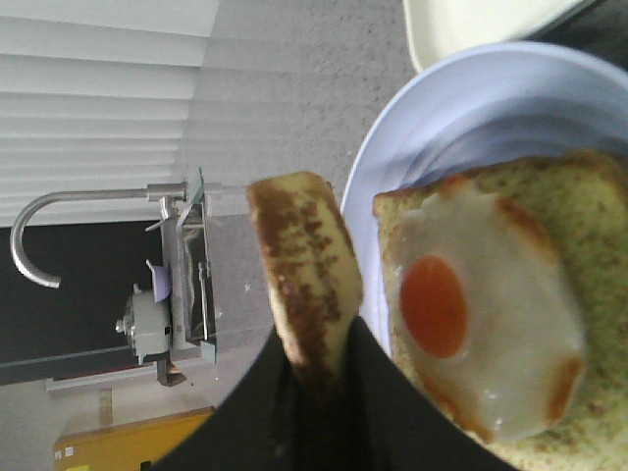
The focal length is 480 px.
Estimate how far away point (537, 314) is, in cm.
13.9
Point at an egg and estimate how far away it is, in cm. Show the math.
Position in the image: (487, 311)
Edge pixels: (433, 193), (540, 432)
Size in the image = sqrt((540 - 433)^2 + (432 - 193)^2) = 262 px
Physical size: about 8.8 cm
Distance = focal length * physical size / size in the image = 480 * 8.8 / 262 = 16.1 cm
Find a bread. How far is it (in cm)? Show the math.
Position in the image: (312, 272)
Edge pixels: (290, 174), (337, 388)
Size in the image = sqrt((337 - 290)^2 + (388 - 174)^2) = 219 px
Physical size: about 4.7 cm
Distance = focal length * physical size / size in the image = 480 * 4.7 / 219 = 10.3 cm
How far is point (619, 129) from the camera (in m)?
0.150
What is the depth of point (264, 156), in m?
0.529
